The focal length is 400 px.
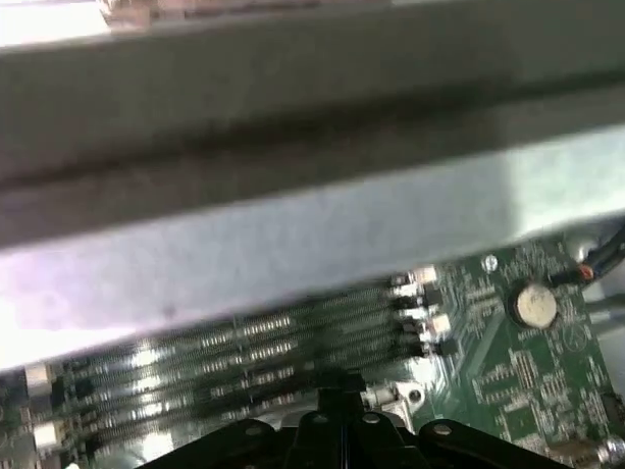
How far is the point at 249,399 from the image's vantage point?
0.164 metres

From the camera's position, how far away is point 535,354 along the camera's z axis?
186 mm

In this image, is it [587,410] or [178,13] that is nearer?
[587,410]

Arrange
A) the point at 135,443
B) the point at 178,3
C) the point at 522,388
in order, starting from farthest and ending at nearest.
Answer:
the point at 178,3 → the point at 522,388 → the point at 135,443

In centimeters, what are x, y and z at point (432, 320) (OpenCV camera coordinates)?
(4.9, 3.5, 16.3)

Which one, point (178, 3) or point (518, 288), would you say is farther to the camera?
point (178, 3)

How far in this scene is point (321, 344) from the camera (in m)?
0.171

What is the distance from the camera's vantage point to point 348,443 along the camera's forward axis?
0.348 ft

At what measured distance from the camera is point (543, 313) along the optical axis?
0.183 metres

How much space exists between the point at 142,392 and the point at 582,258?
22.3 centimetres

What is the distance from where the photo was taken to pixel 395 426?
4.33 inches

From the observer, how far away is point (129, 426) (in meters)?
0.156

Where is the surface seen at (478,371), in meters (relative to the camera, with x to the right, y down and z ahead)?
(0.075, 0.062, 0.181)

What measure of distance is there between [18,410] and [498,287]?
0.208 meters

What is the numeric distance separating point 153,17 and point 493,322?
0.226m

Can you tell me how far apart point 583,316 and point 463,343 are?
6.5 centimetres

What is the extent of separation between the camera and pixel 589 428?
18.4 centimetres
